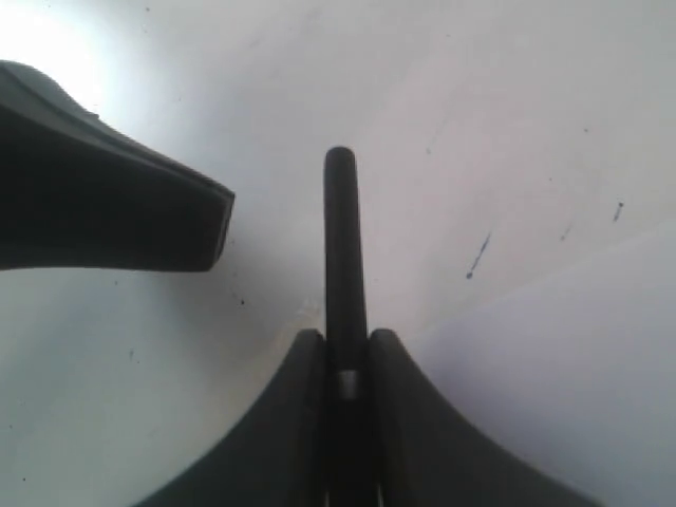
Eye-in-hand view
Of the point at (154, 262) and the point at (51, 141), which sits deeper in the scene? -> the point at (154, 262)
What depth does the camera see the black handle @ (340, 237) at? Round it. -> about 12 cm
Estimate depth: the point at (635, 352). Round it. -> about 13 cm
